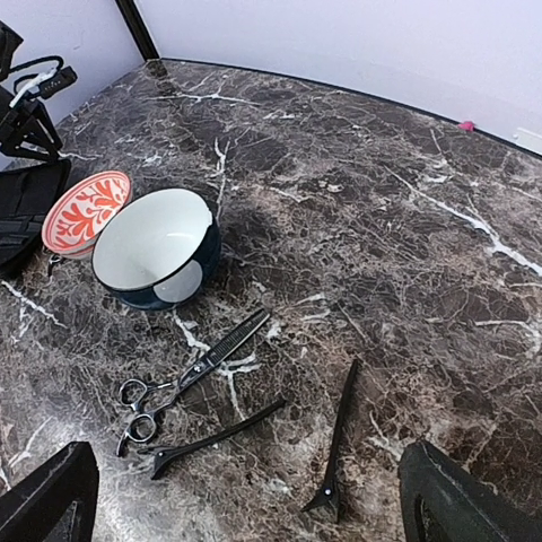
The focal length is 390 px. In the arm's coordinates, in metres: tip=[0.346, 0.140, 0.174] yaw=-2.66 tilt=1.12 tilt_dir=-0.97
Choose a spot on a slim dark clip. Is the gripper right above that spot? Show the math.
Slim dark clip: pixel (326, 496)
Going straight down, the gripper lands at: (311, 500)
Error right in the image ≈ 0.011 m
Error up in the image ≈ 0.001 m
Image right, in the arm's axes = (cos(yaw), sin(yaw)) = (cos(-2.66), sin(-2.66)) = (-0.886, -0.463)
Image up, in the arm's axes = (-sin(yaw), cos(yaw)) = (0.463, -0.886)
Move = error right × image right + error up × image up = 0.011 × (-0.886, -0.463) + 0.001 × (0.463, -0.886) = (-0.009, -0.006) m
Target = tip + move = (0.346, 0.140) + (-0.009, -0.006) = (0.337, 0.134) m
Length of the move = √((-0.009)² + (-0.006)²) = 0.011 m
Lined up (within 0.02 m)? 0.011 < 0.02, so yes
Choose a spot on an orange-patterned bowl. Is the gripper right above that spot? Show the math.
Orange-patterned bowl: pixel (93, 202)
Going straight down, the gripper lands at: (311, 500)
Error right in the image ≈ -0.222 m
Error up in the image ≈ 0.309 m
Image right, in the arm's axes = (cos(yaw), sin(yaw)) = (cos(-2.66), sin(-2.66)) = (-0.886, -0.463)
Image up, in the arm's axes = (-sin(yaw), cos(yaw)) = (0.463, -0.886)
Move = error right × image right + error up × image up = -0.222 × (-0.886, -0.463) + 0.309 × (0.463, -0.886) = (0.340, -0.171) m
Target = tip + move = (0.346, 0.140) + (0.340, -0.171) = (0.686, -0.031) m
Length of the move = √(0.340² + (-0.171)²) = 0.381 m
Lined up (within 0.02 m)? 0.381 ≥ 0.02, so no
